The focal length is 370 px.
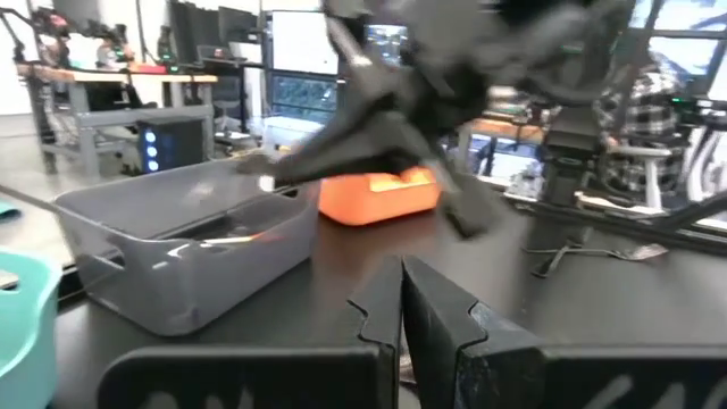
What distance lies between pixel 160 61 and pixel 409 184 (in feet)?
12.111

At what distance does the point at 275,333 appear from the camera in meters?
0.280

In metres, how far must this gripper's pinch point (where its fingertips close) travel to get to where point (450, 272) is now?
0.297

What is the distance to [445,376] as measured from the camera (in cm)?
6.7

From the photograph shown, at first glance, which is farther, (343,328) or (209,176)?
(209,176)

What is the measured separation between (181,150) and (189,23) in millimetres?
1326

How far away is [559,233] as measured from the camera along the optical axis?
0.518 meters

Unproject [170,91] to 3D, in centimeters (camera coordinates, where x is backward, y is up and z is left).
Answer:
(-343.1, 109.6, 184.4)

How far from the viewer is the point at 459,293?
0.079 m

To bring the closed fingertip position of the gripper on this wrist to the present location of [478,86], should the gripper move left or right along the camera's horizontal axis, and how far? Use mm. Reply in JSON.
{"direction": "right", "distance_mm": 44}

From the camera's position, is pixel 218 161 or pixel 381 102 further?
pixel 218 161

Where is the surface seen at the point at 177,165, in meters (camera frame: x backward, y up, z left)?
(-3.103, 0.363, 1.606)

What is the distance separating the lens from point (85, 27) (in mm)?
2876

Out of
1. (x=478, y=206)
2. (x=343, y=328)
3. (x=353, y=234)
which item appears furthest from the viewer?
(x=353, y=234)

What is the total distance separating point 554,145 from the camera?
0.543 meters

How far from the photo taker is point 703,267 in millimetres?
453

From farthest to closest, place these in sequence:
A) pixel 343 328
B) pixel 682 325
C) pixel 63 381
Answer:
pixel 682 325
pixel 63 381
pixel 343 328

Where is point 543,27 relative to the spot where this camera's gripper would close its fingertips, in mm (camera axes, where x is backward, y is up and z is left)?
(-105, 125, -94)

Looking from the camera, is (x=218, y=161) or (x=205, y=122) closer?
(x=218, y=161)

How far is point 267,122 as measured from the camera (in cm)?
500.8

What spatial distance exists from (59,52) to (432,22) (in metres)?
3.686

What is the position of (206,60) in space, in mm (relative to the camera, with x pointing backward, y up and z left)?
(-3640, 1467, 1604)

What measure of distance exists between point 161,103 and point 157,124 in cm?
58.6

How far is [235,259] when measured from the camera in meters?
0.284

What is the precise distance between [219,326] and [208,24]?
4.074 m

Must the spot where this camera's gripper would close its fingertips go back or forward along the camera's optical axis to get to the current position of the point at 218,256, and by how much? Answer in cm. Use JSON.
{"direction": "forward", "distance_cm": 15.7}

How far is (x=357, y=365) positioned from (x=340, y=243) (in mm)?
403
